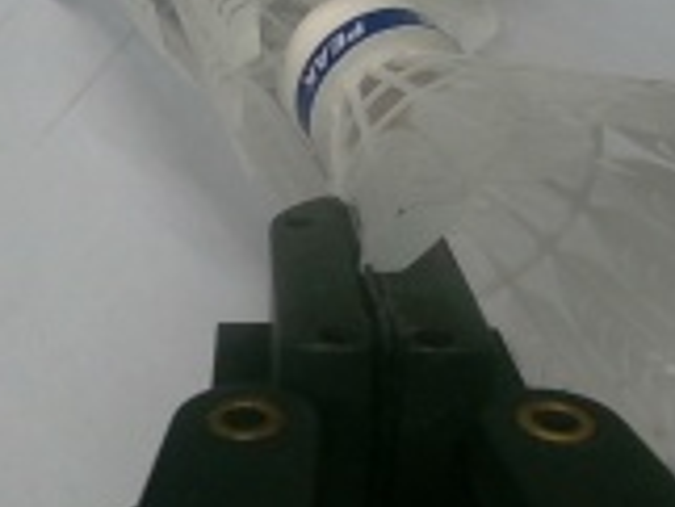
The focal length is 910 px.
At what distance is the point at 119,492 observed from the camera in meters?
0.161

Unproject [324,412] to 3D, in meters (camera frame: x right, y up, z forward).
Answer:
(-0.001, -0.014, 0.081)

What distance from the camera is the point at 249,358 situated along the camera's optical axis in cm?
9.1

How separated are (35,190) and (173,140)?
0.103 ft

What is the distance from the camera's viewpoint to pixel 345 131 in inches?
4.65

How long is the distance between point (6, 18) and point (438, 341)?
0.165 m

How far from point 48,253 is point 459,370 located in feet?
0.406

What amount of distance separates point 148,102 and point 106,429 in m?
0.070

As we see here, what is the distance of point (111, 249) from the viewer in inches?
7.10

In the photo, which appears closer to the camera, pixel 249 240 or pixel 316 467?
pixel 316 467

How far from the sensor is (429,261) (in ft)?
0.319

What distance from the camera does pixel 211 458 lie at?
0.069 m

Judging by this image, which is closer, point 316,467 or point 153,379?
point 316,467

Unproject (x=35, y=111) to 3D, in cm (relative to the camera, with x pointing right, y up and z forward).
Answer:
(-6.7, 3.1, 19.7)

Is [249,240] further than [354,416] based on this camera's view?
Yes

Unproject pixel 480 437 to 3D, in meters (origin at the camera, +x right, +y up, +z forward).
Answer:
(0.011, -0.015, 0.074)

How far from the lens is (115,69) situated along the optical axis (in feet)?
0.649

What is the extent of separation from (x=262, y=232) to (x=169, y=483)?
0.114 metres

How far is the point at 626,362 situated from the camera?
131 mm

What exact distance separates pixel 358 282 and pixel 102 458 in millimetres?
90

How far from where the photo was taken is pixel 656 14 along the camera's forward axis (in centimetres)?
18.3
